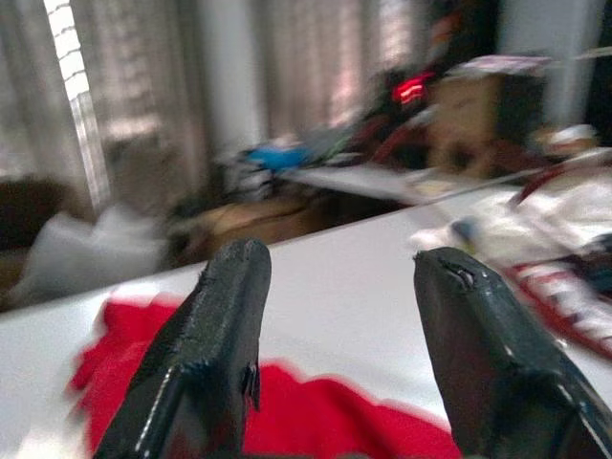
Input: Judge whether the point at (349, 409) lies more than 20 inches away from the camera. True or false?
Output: false
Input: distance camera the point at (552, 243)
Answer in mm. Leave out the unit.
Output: 511
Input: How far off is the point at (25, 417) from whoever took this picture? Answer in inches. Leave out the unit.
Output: 15.8
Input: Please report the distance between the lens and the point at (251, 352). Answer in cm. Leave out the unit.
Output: 7.6
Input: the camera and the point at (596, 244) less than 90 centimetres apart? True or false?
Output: true
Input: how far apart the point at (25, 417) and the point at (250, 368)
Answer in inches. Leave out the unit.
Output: 17.8
